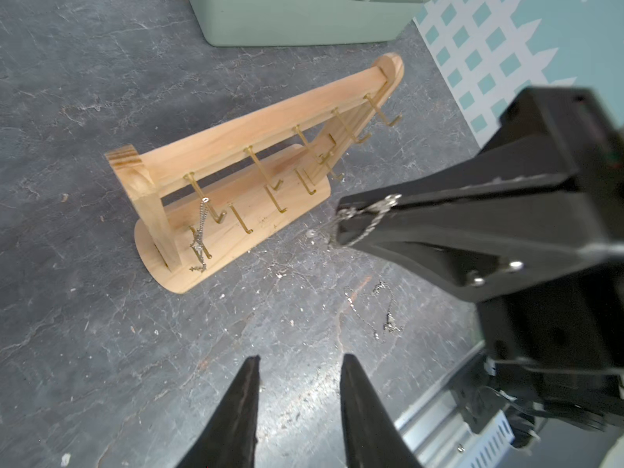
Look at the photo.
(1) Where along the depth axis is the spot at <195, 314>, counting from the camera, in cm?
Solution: 27.6 cm.
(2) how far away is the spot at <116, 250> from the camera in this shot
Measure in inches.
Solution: 10.3 in.
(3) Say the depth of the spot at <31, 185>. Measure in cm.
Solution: 24.4 cm.
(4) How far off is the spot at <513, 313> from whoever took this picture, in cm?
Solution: 12.5 cm.
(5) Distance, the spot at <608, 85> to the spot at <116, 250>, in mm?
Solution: 767 mm.
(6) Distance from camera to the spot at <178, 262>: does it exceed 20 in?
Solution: No.
